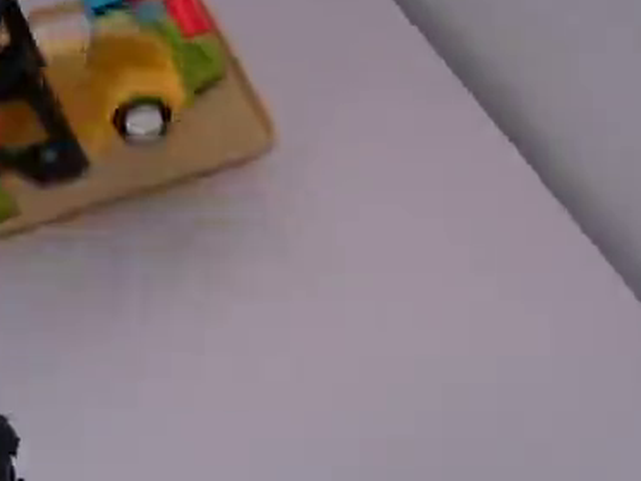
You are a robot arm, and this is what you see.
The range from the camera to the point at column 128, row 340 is 16.6 in.
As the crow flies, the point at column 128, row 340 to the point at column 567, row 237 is 11.8 in.
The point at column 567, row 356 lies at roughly 16.0 in from the camera.
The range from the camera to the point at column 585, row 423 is 15.0 in.
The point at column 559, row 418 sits 15.1 in from the camera.
